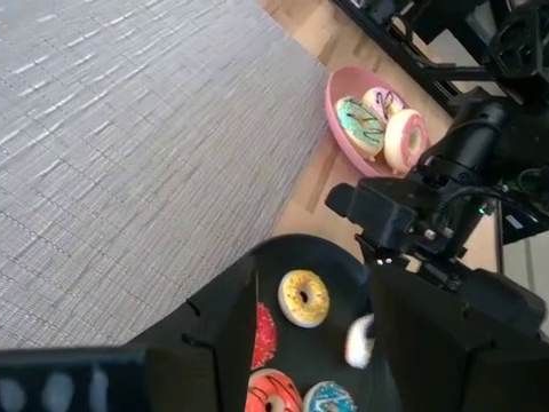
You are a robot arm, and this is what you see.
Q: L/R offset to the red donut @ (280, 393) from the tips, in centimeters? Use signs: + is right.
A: -1.4
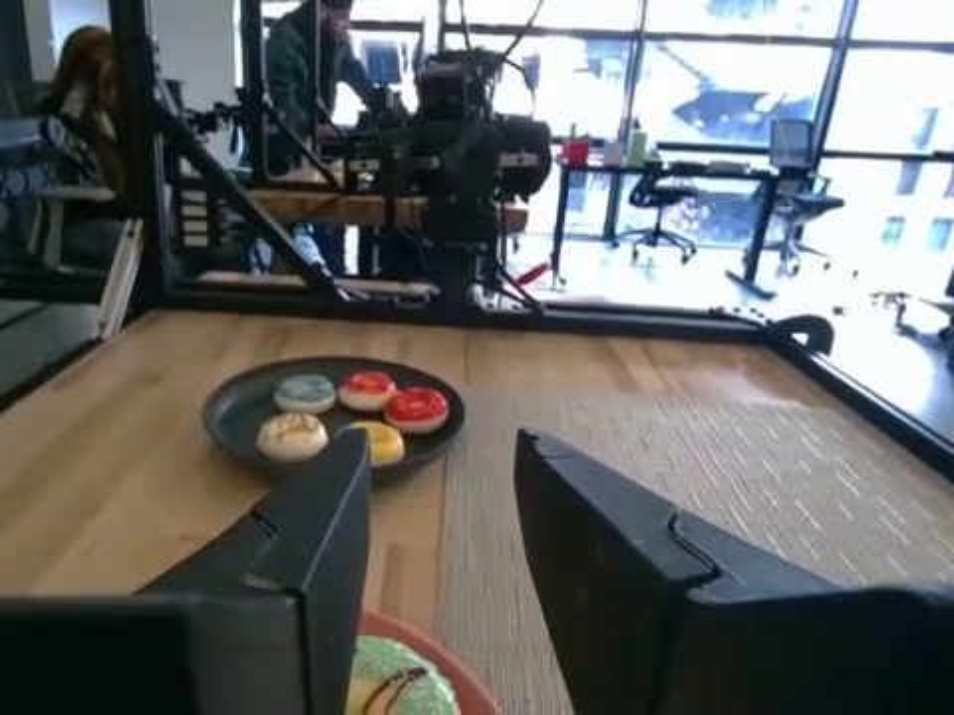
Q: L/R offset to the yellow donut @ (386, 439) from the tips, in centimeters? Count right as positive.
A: -1.8
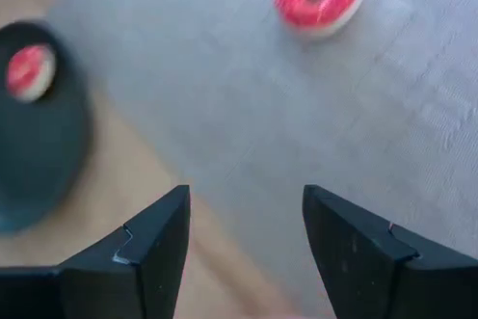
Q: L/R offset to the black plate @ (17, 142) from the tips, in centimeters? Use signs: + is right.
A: -20.9
